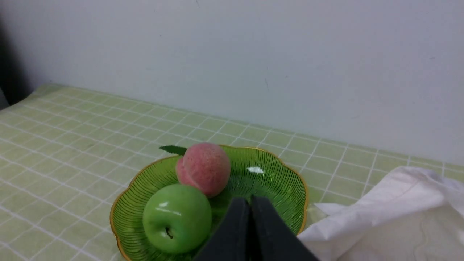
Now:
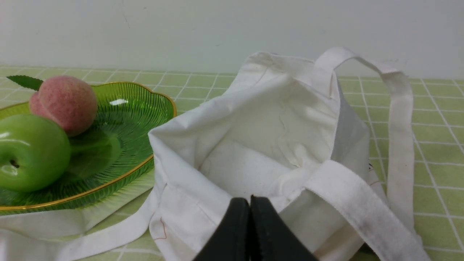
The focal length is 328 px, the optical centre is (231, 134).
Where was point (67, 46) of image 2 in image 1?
[211, 97]
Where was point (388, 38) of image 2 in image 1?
out of view
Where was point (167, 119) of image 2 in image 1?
[297, 198]
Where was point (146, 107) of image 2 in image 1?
[276, 178]
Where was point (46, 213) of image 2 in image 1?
out of view
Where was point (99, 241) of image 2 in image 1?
out of view
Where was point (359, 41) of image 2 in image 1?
out of view
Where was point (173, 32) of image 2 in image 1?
[310, 100]
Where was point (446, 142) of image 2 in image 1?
out of view
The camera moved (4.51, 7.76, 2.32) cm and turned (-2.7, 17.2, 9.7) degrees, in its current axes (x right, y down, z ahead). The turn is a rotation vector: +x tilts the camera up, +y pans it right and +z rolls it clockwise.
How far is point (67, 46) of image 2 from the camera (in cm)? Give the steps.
In image 1: (211, 97)
Lens distortion: small
Without the rotation = (211, 97) rotated by (2.7, -17.2, -9.7) degrees = (99, 91)
Shift in y = 91 - 46 = 45 px
Pixels from centre = 91 - 134 = -43 px
Depth = (focal length × move down - pixels from centre × move ahead) / shift = (328 × 7.76 - (-43) × 2.32) / 45 = (2545.28 - (-99.76)) / 45 = 2645.04 / 45 = 58.8 cm
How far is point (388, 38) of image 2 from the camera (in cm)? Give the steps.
In image 1: out of view, so can't triangulate
Estimated depth ≈ 48.4 cm
